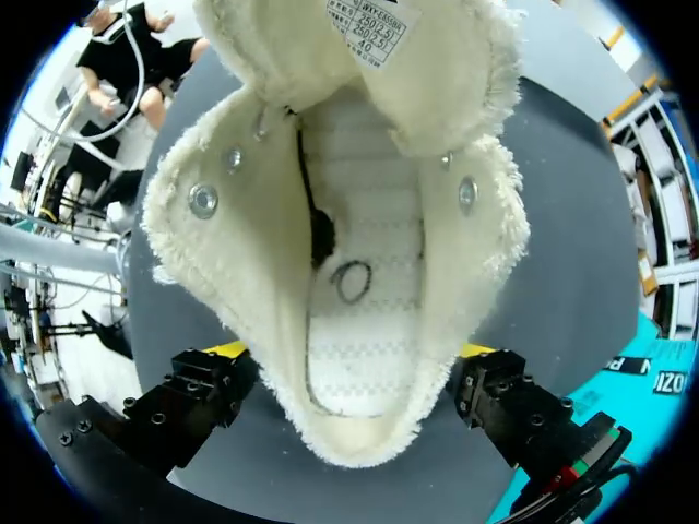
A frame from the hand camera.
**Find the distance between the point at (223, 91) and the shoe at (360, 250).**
21.7 centimeters

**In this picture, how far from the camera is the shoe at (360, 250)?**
12.8 centimeters

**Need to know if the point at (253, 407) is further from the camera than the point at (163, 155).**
no

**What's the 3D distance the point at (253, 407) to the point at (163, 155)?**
23.9 centimeters

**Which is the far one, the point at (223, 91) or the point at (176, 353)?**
the point at (223, 91)

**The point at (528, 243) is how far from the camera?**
13.9 centimeters

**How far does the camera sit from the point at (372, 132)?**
14.1 centimeters

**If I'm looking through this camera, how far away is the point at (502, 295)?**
13.5 centimeters

